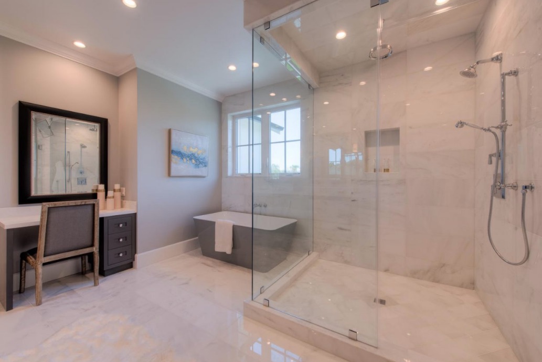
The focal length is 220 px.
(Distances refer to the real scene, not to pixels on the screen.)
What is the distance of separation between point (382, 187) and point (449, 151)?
2.41 feet

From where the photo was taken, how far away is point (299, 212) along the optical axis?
2.81 m

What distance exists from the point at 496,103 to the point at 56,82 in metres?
4.34

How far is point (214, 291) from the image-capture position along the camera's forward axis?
227 cm

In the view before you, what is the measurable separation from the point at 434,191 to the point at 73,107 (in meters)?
4.26

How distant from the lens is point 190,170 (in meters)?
3.44

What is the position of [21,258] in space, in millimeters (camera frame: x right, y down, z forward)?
(-2423, 757, 2145)

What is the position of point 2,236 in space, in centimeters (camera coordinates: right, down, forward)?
(-235, 48, 193)

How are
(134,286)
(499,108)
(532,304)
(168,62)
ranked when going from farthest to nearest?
(168,62) > (134,286) > (499,108) > (532,304)

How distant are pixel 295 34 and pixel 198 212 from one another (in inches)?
112

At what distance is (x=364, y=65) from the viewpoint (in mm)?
2287

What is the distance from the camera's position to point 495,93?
5.78 ft

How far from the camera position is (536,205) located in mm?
1226

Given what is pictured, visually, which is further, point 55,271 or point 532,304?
point 55,271

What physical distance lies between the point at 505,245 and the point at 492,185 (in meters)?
0.44

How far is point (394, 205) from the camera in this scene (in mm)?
2566

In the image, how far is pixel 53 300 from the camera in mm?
2051

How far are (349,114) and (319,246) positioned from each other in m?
1.69

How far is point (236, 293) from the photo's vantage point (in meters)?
2.24

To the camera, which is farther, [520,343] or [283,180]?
[283,180]

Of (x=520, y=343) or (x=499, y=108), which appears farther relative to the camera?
(x=499, y=108)

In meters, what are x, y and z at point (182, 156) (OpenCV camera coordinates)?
(-1.33, -0.37, 3.31)

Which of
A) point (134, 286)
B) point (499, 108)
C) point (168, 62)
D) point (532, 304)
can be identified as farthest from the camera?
point (168, 62)
